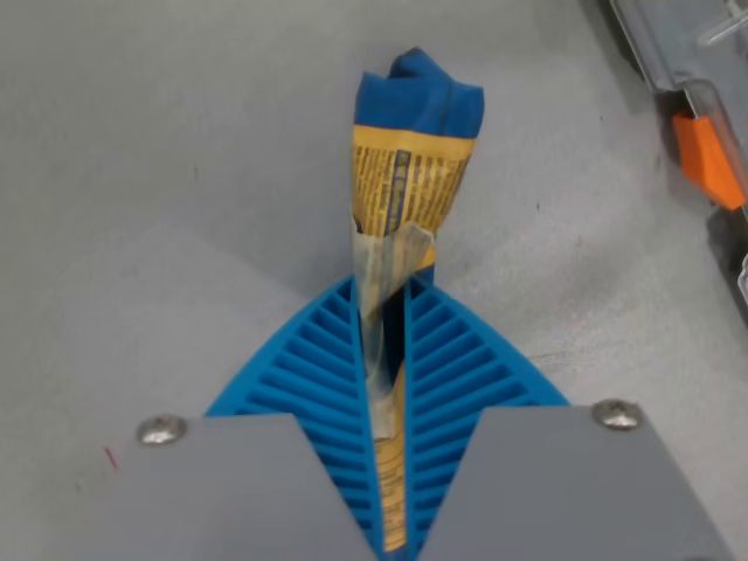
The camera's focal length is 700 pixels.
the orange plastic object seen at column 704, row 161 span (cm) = 2.6
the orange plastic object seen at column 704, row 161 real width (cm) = 1.2
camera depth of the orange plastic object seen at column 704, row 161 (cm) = 18.2
